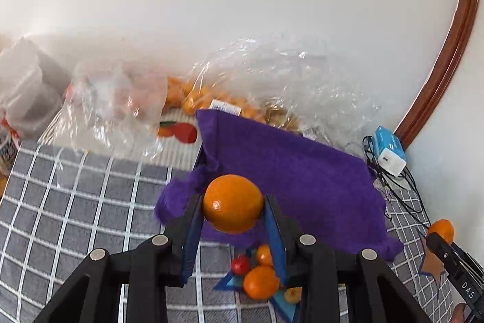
In a depth map from this camera where larger values mean farther, would the round orange fruit at pixel x=233, y=201 have a smaller value than the small red fruit at pixel x=240, y=265?
[A] no
[B] yes
[B] yes
If this photo were flipped upside down, would the round orange fruit at pixel x=233, y=201 appear above the small red fruit at pixel x=240, y=265?
[A] yes
[B] no
[B] no
Under the convention that brightness falls off with distance from the lens in a depth image, which object shows up more brightly, the round orange fruit at pixel x=233, y=201 or the small red fruit at pixel x=240, y=265?
[A] the round orange fruit
[B] the small red fruit
[A] the round orange fruit
